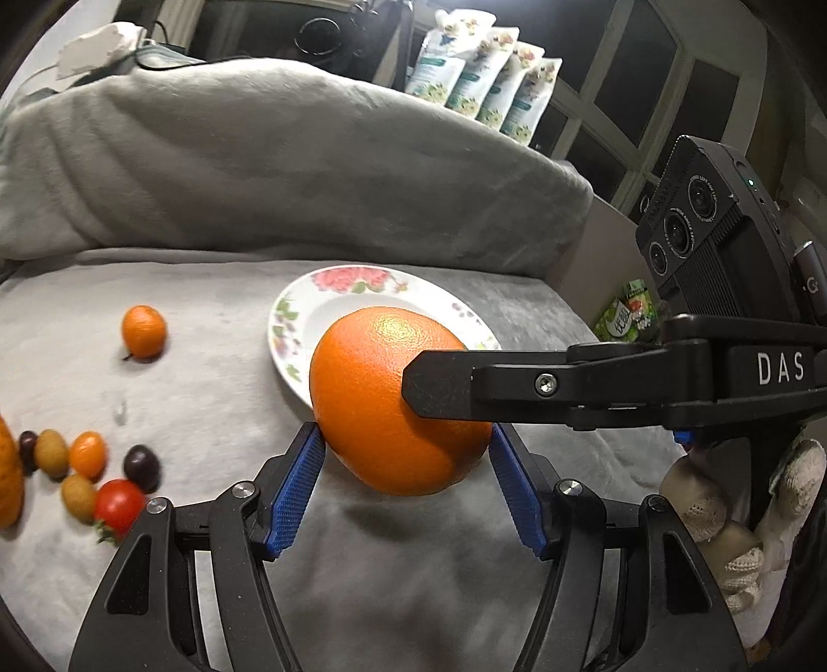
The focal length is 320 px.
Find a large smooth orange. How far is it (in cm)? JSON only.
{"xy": [397, 451], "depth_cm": 9.2}
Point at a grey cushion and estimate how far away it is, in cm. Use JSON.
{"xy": [432, 582], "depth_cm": 13.1}
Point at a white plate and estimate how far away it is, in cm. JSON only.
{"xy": [325, 295], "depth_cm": 25.3}
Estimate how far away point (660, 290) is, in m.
0.123
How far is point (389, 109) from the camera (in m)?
0.239
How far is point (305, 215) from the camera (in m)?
0.281
